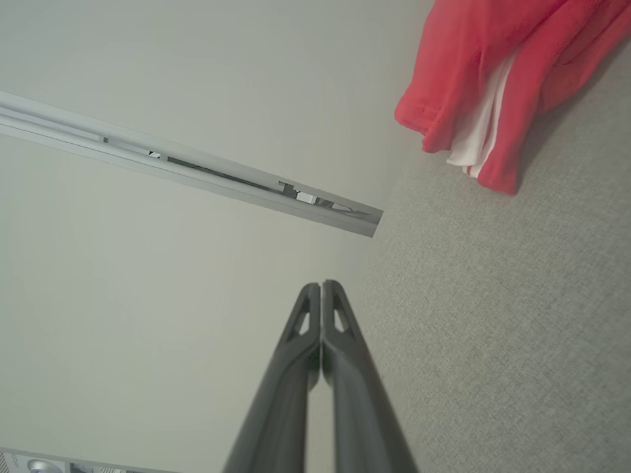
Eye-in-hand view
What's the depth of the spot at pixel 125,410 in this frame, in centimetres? Roughly 85cm from the viewpoint.
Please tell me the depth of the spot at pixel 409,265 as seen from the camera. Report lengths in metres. Roughly 0.31m from the viewpoint.
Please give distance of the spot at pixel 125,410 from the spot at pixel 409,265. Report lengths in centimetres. Approximately 93cm.
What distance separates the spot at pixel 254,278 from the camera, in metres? Around 0.78m.
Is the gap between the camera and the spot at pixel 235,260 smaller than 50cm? No.
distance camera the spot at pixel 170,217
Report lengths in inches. 28in from the camera.
